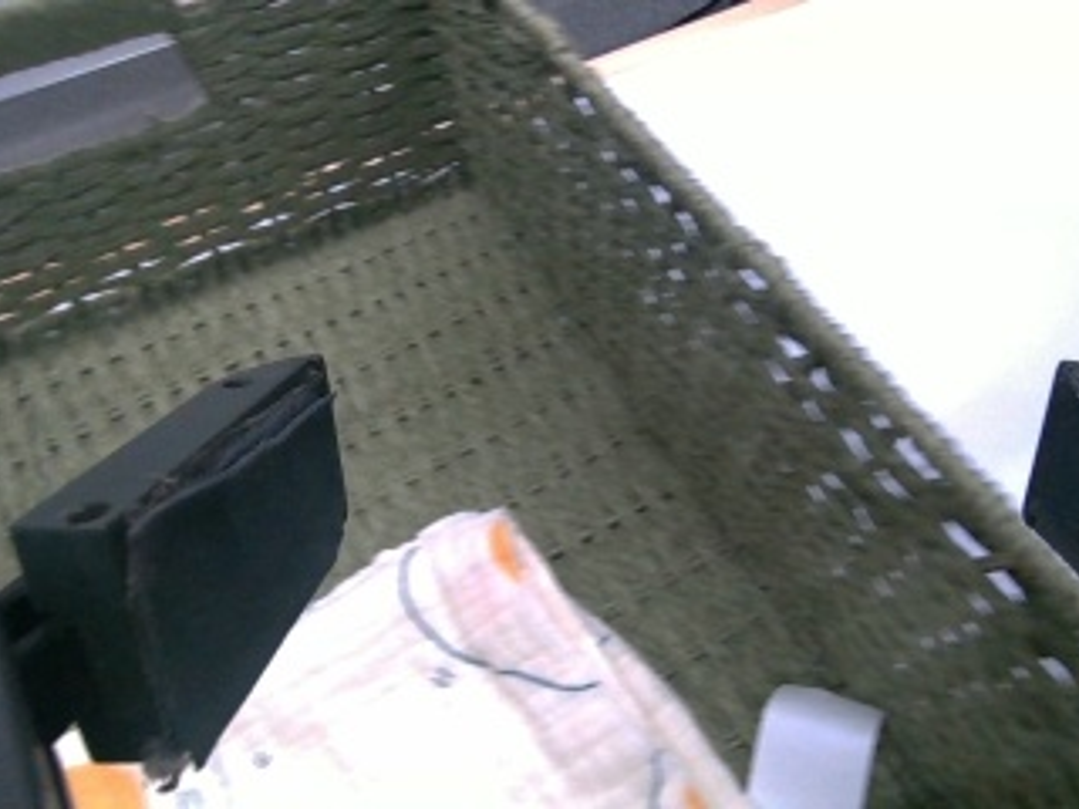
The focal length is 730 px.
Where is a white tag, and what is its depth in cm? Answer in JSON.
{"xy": [807, 750], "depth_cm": 19.9}
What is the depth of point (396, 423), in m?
0.265
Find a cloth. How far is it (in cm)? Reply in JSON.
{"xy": [443, 692], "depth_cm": 19.7}
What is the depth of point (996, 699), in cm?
15.1
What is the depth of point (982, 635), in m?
0.145
